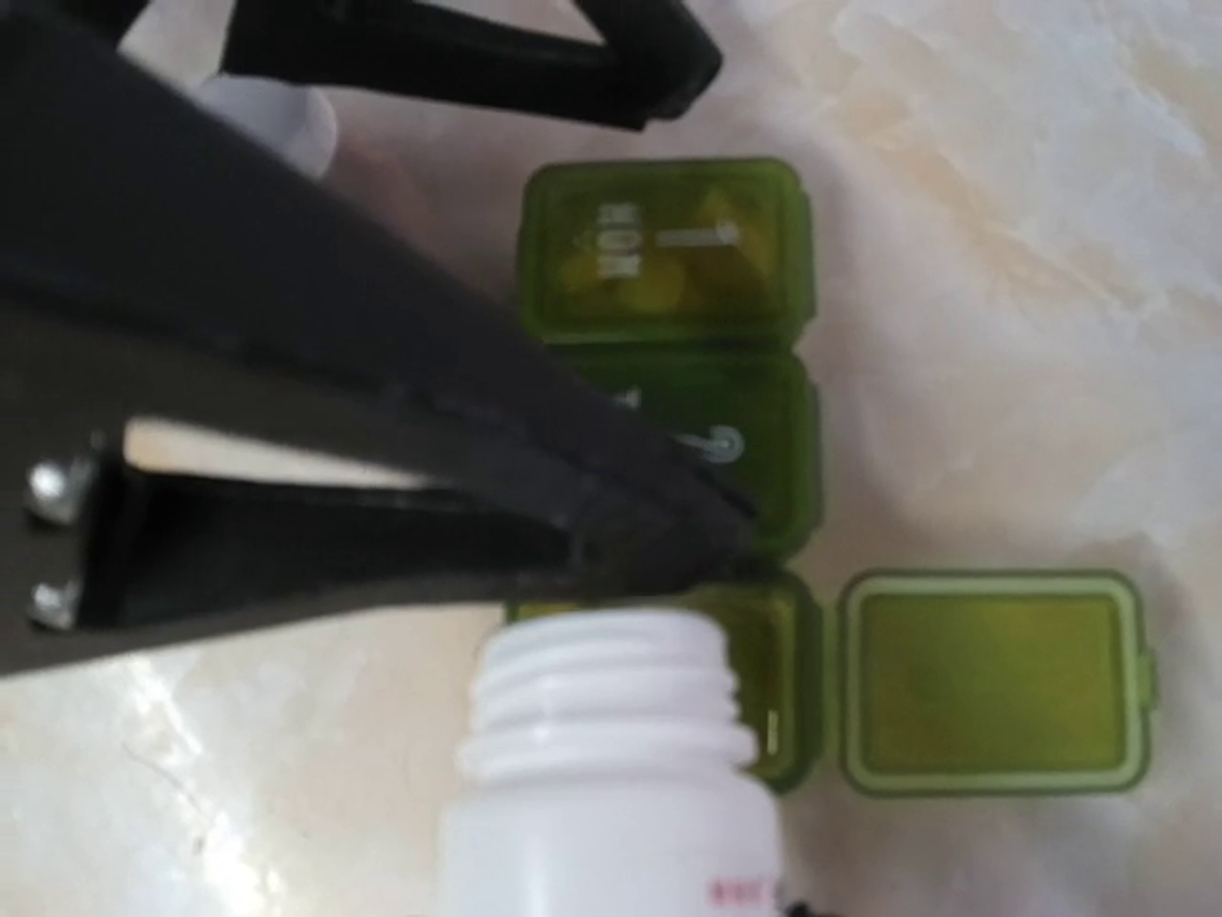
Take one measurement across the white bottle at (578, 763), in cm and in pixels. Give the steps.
Physical span ≈ 2.7 cm
Edges: (461, 763), (749, 763)
Span in pixels = 749 − 461 = 288 px
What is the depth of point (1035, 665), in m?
0.117
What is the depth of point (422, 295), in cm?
6.6
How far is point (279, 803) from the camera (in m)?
0.145
